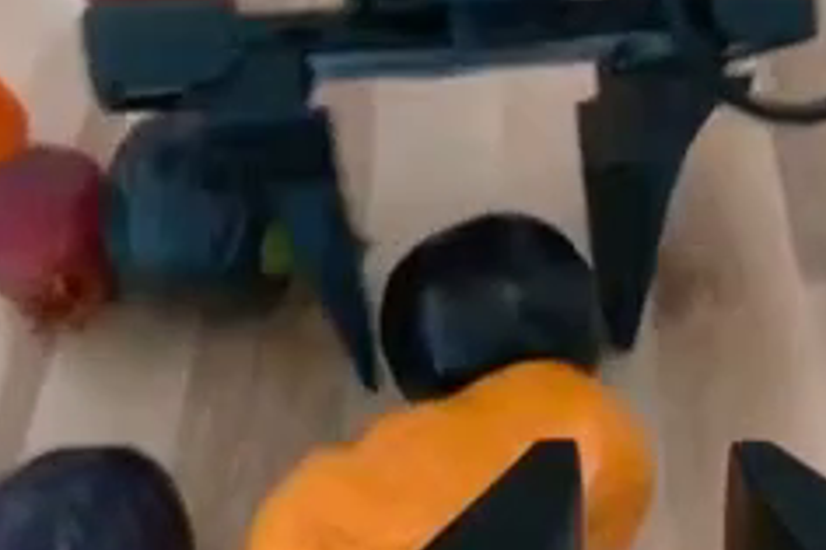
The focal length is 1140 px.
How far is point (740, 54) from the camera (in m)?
0.281
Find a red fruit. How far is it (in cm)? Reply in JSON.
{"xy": [36, 201], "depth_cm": 32.1}
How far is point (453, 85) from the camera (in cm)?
39.4
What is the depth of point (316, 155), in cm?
26.0
